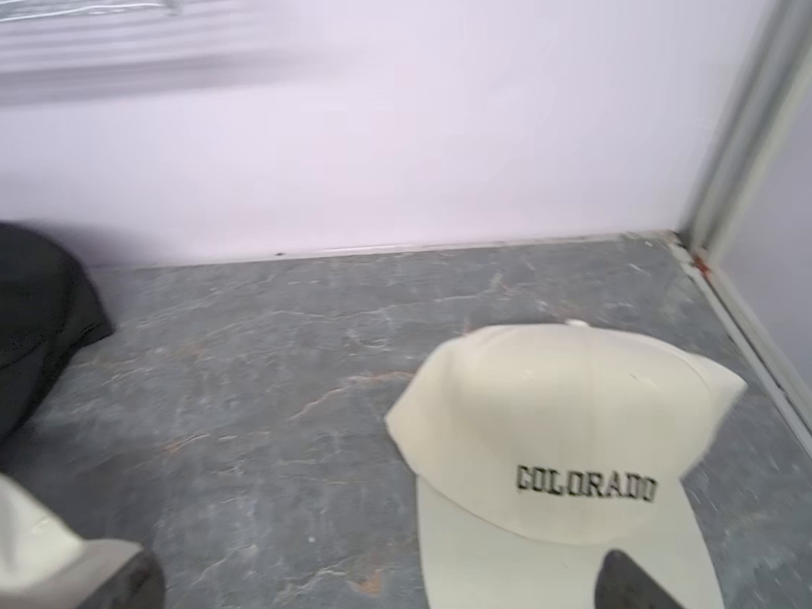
Which way is the brim near (509,588) from the fingertips, left or right, and how far (centimetres)? Return JSON. Count right as positive. Answer: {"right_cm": 8.1}
In the approach direction, what's the distance between the fingertips and the brim near (509,588) (centimetres)? Return JSON. Answer: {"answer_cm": 13.5}
What's the image-vertical offset of the brim near (509,588) from the gripper's line in the wrist camera (centimetres)? Return JSON. Positive means up. Answer: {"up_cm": -19.1}
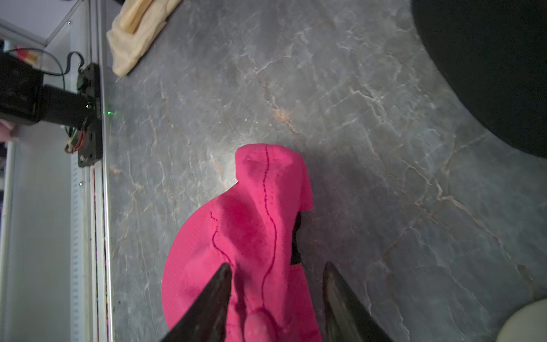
Which way is the beige glove near (130,45) from the fingertips, left or right, and how far (centimetres)? Return JSON. Positive means right. Answer: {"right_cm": -26.2}
In the approach direction, what's the distance between the fingertips and the beige glove near (130,45) (centimetres)? Return JSON. Answer: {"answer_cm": 33.0}
What's the image-vertical offset of the beige glove near (130,45) from the gripper's line in the wrist camera (centimetres)? Return JSON. Count up as positive. Answer: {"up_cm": 11.5}
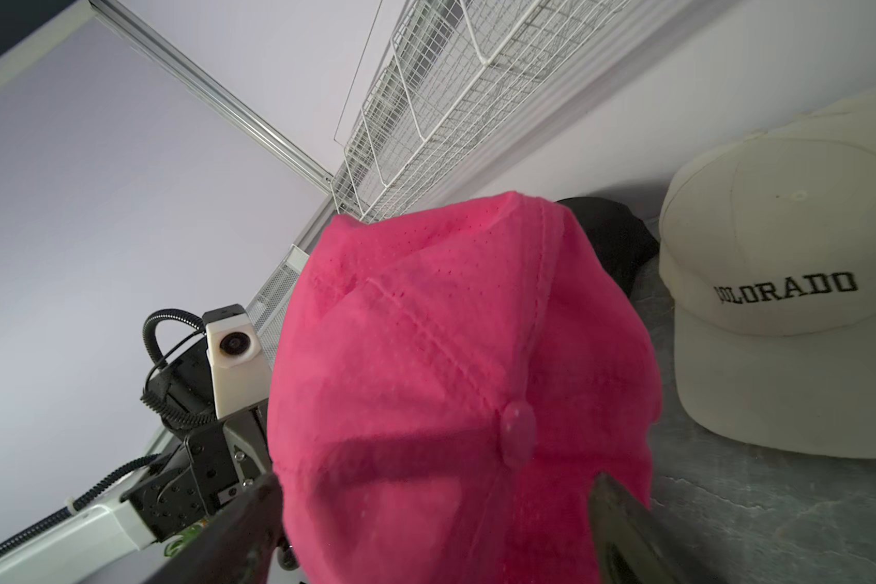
Which way is the brim from the fingertips, left or right, and how far (centimetres)? Return JSON. Count right as positive. Answer: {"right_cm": 25.8}
In the approach direction, what's the distance between the fingertips and the brim (centimetres)? Return JSON. Answer: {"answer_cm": 11.7}
